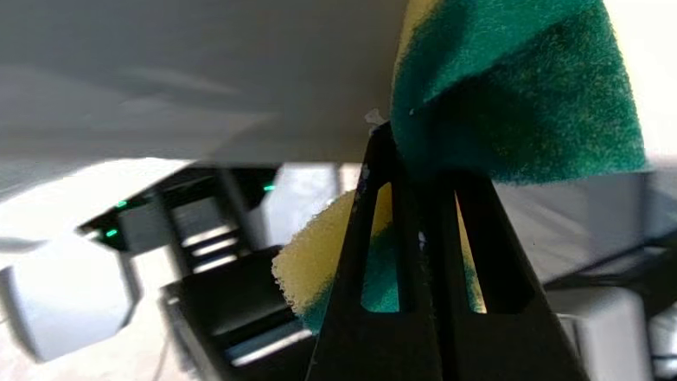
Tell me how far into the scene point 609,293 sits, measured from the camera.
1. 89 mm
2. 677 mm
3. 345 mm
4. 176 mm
3.
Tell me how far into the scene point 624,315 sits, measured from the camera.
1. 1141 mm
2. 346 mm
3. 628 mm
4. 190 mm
2.
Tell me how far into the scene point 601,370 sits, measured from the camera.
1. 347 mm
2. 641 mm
1.
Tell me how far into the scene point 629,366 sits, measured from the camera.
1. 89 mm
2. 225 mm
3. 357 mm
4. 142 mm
3.
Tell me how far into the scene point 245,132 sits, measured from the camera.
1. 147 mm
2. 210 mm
2.
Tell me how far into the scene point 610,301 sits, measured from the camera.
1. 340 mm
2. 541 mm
1.
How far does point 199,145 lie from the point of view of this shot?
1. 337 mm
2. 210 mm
2.
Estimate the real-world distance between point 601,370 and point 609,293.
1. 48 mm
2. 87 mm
1.
